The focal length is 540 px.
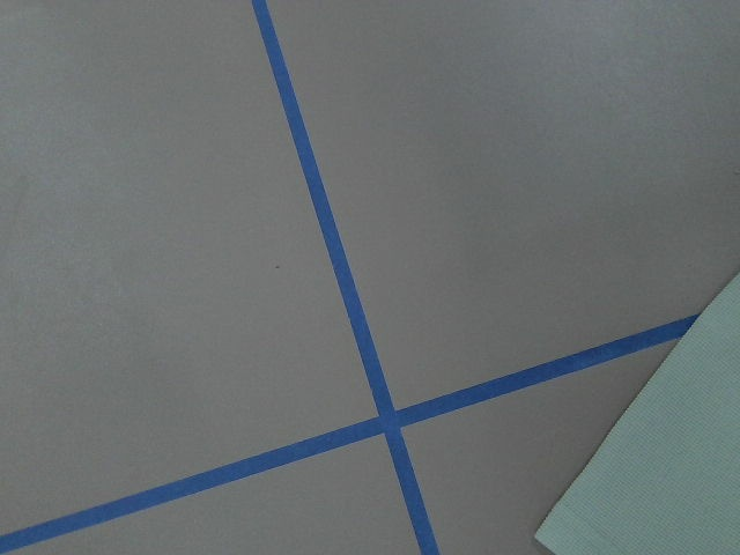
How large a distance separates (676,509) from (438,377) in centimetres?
15.0

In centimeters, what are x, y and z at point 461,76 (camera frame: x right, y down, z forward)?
(6.2, -13.8, 36.3)

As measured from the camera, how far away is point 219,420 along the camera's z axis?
0.327 metres

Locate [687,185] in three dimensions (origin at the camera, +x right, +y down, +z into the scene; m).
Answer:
(0.200, -0.060, 0.338)

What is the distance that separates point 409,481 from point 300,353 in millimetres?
100

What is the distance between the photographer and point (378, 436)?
0.319 metres

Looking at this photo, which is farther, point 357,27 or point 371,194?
point 357,27

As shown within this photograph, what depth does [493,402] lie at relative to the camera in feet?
1.046

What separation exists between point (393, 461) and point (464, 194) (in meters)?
0.171

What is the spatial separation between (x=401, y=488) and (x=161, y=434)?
0.488 ft

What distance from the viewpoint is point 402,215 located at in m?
0.346

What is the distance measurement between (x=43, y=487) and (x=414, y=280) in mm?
259

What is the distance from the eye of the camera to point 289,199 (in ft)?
1.156

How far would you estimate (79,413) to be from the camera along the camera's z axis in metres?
0.332

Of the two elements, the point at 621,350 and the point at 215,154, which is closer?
the point at 621,350

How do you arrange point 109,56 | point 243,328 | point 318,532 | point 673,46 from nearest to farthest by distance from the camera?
point 318,532 → point 243,328 → point 673,46 → point 109,56

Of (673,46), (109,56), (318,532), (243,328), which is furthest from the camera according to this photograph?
(109,56)

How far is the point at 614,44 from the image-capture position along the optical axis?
0.361 m

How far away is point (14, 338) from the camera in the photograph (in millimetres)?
344

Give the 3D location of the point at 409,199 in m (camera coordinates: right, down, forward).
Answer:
(0.025, -0.053, 0.348)

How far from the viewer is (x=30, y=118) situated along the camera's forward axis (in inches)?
14.79

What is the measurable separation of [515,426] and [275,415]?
14.2cm

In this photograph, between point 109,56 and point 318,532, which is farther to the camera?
point 109,56
